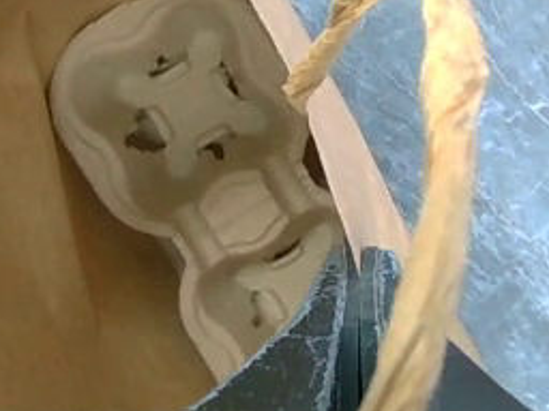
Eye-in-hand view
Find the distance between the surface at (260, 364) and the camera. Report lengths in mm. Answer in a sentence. The surface at (260, 364) lies at roughly 95 mm from the camera.
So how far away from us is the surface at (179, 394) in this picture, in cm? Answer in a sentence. The surface at (179, 394) appears at a camera distance of 35.2 cm.
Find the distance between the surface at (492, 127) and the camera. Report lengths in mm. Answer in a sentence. Measured from the camera, the surface at (492, 127) is 486 mm away.
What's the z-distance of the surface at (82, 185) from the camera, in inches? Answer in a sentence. The range from the camera to the surface at (82, 185) is 13.7 in.
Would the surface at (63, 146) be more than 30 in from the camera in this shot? No
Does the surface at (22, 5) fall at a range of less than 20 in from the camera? Yes
